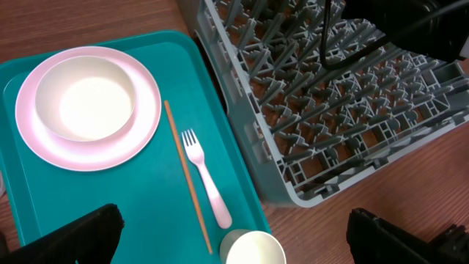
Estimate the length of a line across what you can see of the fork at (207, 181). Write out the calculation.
Real span: about 16.1 cm
Edges: (185, 130), (227, 227)
Span in pixels = sqrt((227 - 185)^2 + (227 - 130)^2) = 106 px
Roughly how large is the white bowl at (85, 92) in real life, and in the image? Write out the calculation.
Real span: about 11.8 cm
Edges: (85, 56), (85, 141)
Span in pixels = 141 - 56 = 85 px
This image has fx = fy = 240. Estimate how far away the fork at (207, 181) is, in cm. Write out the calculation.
Distance from the camera = focal length * real span / span in pixels = 240 * 16.1 / 106 = 36.5 cm
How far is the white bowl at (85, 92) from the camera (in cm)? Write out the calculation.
Distance from the camera = focal length * real span / span in pixels = 240 * 11.8 / 85 = 33.3 cm
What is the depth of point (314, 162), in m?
0.426
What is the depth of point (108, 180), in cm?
33.7
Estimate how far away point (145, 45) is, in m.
0.395
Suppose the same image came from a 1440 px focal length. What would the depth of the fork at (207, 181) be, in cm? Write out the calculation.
Distance from the camera = focal length * real span / span in pixels = 1440 * 16.1 / 106 = 218.7 cm
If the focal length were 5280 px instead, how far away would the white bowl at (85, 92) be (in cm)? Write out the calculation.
Distance from the camera = focal length * real span / span in pixels = 5280 * 11.8 / 85 = 733.0 cm
